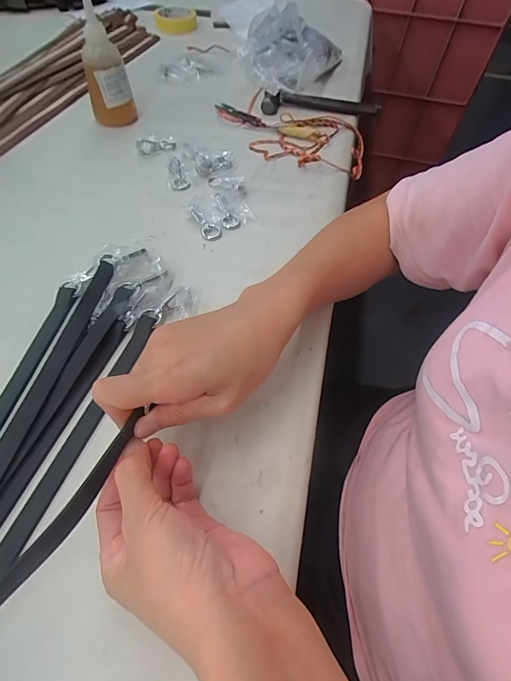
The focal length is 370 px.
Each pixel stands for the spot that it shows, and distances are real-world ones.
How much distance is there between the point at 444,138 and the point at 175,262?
144.2 centimetres

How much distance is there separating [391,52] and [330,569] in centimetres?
147.7

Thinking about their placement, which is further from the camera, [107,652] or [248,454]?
[248,454]

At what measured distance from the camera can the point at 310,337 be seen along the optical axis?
1.144 ft

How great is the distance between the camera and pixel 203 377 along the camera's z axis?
0.764ft

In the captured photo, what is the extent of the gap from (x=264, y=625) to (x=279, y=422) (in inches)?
6.01

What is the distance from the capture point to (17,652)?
0.711ft

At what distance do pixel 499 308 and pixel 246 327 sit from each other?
161 mm

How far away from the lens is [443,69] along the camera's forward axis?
48.81 inches

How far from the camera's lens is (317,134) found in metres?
0.578

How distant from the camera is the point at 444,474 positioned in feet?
0.805

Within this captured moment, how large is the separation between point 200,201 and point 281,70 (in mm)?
436

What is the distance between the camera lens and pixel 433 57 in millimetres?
1219

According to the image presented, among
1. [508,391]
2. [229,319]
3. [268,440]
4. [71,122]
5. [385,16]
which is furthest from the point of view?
[385,16]

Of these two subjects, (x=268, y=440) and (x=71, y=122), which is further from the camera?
(x=71, y=122)

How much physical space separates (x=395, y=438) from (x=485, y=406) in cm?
16.2

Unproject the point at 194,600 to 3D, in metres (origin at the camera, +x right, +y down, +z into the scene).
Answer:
(-0.026, 0.112, 0.160)

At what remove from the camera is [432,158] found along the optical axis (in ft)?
4.805

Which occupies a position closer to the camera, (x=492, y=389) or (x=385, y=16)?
(x=492, y=389)

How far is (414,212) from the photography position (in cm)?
32.6

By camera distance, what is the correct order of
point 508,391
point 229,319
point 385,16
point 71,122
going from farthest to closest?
1. point 385,16
2. point 71,122
3. point 229,319
4. point 508,391

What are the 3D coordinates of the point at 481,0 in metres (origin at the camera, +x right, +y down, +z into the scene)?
(0.674, -1.014, 1.105)

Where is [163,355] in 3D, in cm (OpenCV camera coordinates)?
(-5.9, 1.0, 23.8)
